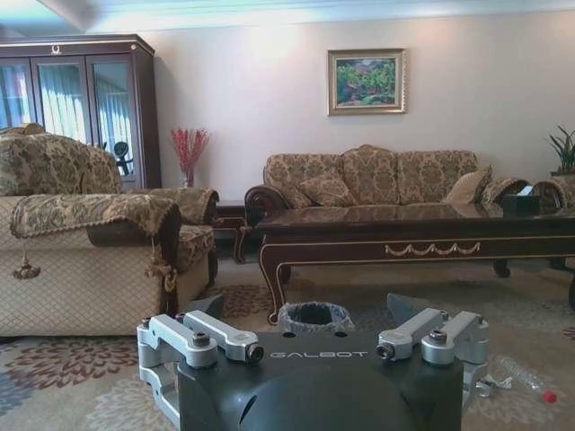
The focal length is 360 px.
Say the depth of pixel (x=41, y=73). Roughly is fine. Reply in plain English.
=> Relative to the camera, pixel (x=41, y=73) sits at a depth of 11 ft.
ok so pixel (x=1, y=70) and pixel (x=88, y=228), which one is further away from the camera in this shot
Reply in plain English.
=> When pixel (x=1, y=70) and pixel (x=88, y=228) are compared by camera distance, the farther is pixel (x=1, y=70).
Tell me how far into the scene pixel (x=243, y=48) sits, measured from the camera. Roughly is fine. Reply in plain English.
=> From where the picture was taken, pixel (x=243, y=48) is about 12 ft away.
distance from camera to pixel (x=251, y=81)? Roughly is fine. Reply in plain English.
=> The estimated depth of pixel (x=251, y=81) from the camera is 12 ft.
